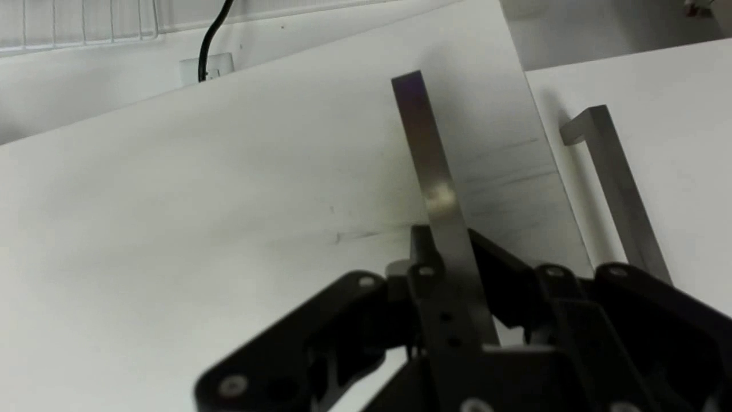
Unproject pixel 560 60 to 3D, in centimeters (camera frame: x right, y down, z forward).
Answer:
(30.7, -23.8, 67.9)

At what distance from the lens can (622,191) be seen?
0.803 feet

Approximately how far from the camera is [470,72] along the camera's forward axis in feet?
0.65

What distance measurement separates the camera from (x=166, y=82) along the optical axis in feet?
1.99

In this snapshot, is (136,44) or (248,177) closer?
(248,177)

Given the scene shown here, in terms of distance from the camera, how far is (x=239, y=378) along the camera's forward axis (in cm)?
8.5

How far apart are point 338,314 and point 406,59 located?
140 mm

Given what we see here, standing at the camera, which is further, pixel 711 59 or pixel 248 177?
pixel 711 59

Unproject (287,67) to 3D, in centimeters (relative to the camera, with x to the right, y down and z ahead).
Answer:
(-4.1, -7.0, 20.8)

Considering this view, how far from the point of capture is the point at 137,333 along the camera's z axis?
203 mm

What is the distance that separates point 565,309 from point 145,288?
18.9 cm

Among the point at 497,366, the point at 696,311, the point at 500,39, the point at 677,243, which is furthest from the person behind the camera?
the point at 677,243

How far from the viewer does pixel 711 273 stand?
27.2 cm

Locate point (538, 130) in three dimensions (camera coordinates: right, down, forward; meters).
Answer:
(0.076, -0.035, 0.190)

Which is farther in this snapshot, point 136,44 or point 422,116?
point 136,44

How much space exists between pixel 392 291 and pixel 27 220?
208 millimetres

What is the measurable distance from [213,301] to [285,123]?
0.303 feet

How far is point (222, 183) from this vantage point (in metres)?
0.21

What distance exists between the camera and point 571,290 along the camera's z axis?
115mm

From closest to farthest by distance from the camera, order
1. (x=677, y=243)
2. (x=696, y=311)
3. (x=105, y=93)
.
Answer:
1. (x=696, y=311)
2. (x=677, y=243)
3. (x=105, y=93)

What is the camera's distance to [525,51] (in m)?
0.68

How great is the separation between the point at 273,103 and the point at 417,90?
0.08 metres

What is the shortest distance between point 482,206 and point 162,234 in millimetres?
155
